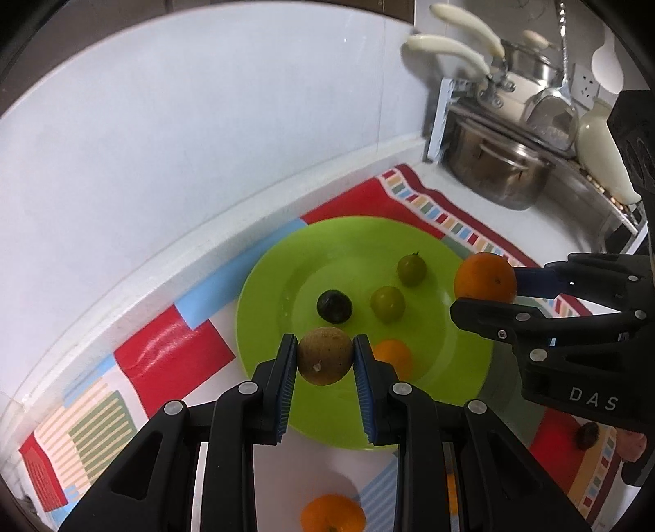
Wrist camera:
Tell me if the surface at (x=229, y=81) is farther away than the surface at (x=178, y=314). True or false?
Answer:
False
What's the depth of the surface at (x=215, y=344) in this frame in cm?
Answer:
Approximately 19.5 cm
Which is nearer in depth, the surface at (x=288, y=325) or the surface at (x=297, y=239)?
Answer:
The surface at (x=288, y=325)
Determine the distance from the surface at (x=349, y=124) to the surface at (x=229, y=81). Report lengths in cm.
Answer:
Approximately 15.5 cm
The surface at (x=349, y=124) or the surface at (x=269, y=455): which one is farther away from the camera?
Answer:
The surface at (x=349, y=124)
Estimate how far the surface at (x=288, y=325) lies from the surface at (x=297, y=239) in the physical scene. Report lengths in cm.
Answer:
Approximately 8.7 cm
